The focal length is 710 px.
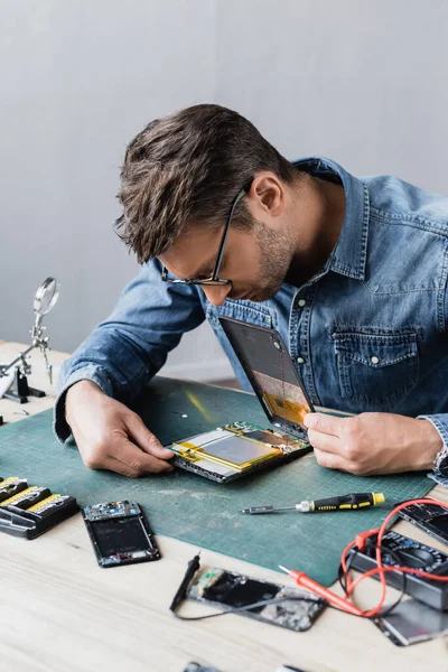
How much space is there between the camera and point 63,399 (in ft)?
4.61

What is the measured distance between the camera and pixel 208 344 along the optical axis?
10.8ft

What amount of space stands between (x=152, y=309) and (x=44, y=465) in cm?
53

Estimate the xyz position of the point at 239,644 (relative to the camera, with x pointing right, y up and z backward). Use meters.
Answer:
(0.02, -0.34, -0.78)

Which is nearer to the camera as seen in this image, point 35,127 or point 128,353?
point 128,353

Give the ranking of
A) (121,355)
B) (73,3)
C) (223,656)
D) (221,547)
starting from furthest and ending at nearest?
1. (73,3)
2. (121,355)
3. (221,547)
4. (223,656)

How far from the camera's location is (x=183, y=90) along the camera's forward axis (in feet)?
9.47

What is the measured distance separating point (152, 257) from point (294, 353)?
0.44 metres

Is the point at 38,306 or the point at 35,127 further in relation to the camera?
the point at 35,127

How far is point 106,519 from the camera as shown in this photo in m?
1.05

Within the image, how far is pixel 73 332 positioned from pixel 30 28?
1161 mm

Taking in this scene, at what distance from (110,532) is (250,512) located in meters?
0.21

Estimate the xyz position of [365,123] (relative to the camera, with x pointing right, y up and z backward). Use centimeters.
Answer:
(60, 90, -301)

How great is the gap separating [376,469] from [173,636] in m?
0.51

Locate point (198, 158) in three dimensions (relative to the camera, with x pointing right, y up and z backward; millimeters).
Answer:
(-43, 301, -1204)

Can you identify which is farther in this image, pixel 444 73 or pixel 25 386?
pixel 444 73

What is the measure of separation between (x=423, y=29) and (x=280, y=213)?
6.38 ft

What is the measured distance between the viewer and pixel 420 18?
9.31 feet

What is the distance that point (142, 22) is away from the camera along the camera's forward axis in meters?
2.73

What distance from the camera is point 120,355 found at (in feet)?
5.12

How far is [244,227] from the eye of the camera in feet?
4.16

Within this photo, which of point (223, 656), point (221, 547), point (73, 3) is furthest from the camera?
point (73, 3)

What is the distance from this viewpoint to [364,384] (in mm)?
1525
